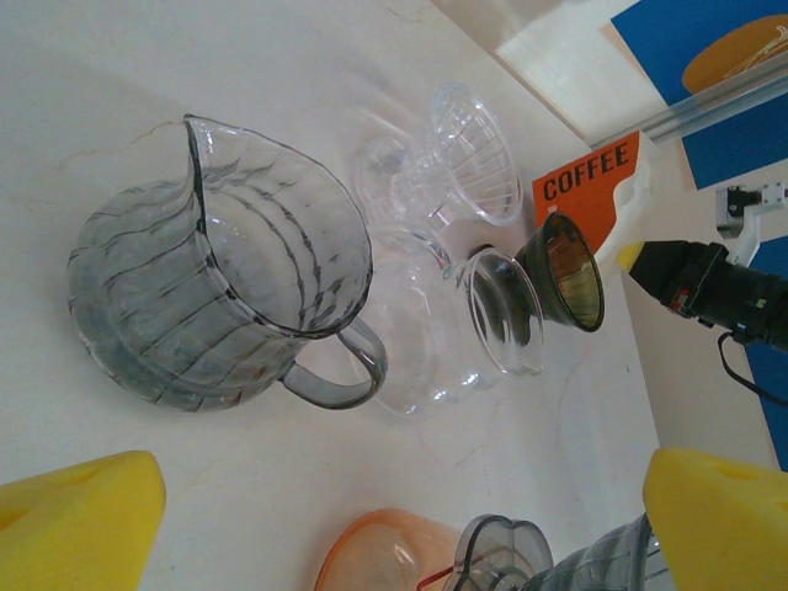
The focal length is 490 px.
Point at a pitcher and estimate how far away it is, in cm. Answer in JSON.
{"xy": [206, 276], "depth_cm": 15.6}
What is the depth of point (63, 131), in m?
0.217
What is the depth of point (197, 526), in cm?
21.4
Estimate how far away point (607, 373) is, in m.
0.612
